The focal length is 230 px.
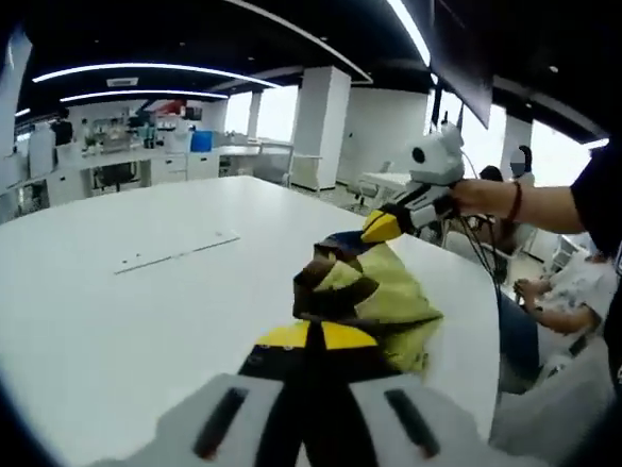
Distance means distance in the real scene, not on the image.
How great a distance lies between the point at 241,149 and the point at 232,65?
119.05 inches

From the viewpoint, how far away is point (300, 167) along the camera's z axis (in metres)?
4.026

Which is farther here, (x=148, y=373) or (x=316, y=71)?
(x=316, y=71)

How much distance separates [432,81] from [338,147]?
2.610 m

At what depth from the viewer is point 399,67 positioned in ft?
10.728

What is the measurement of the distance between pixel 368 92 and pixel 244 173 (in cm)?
384.4

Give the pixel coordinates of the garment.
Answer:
(372, 298)

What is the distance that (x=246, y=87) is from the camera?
5530 millimetres

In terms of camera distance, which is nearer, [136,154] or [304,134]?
[136,154]

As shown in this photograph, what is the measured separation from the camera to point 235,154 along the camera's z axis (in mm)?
2506

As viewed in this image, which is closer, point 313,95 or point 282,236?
point 282,236

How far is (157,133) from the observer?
4.059 meters

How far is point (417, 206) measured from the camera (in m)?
0.259

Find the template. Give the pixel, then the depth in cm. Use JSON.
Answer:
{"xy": [175, 251], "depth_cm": 39.9}

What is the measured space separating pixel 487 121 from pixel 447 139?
0.910 meters

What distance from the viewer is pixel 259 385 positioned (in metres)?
0.062

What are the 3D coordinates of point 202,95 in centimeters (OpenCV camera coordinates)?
(-336.0, -423.7, 538.2)

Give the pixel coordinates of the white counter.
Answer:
[122, 298]

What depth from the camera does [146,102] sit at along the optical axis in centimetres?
425.0

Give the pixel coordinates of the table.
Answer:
[101, 298]

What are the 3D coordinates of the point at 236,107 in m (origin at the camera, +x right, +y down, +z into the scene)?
(-2.337, -3.906, 5.972)
